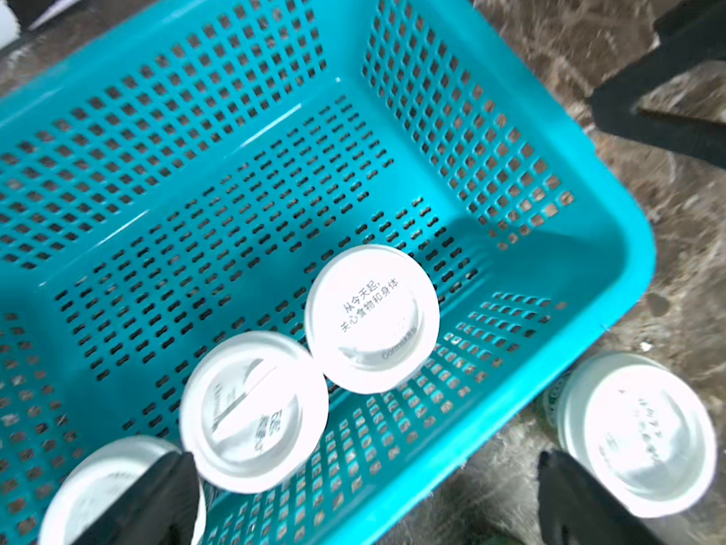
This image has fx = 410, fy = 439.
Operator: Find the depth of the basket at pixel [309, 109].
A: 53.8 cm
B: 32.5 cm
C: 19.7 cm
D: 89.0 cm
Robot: B: 32.5 cm
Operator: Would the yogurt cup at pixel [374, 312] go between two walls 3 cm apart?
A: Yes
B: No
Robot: B: No
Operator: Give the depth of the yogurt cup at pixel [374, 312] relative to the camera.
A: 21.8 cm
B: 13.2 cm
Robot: A: 21.8 cm
